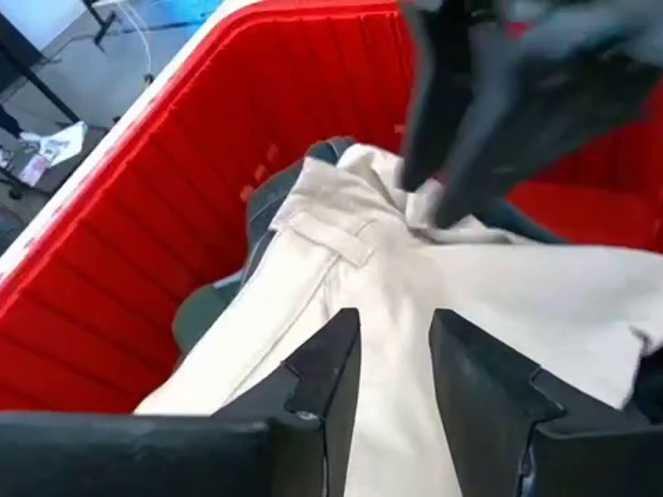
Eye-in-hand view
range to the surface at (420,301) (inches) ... 10
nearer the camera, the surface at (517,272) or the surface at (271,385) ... surface at (271,385)
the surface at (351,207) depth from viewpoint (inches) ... 14
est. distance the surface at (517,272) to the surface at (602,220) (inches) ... 10
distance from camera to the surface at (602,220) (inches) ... 16
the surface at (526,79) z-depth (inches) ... 6
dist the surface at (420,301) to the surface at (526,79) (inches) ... 5
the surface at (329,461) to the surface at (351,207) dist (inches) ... 12
